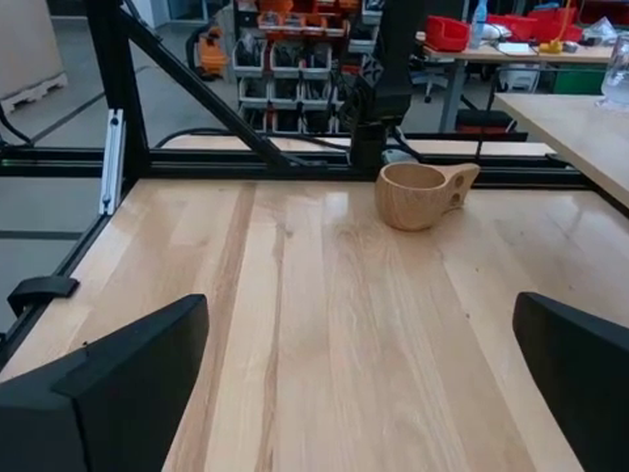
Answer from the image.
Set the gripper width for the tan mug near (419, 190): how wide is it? about 3 inches
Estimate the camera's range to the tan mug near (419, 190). about 20 inches
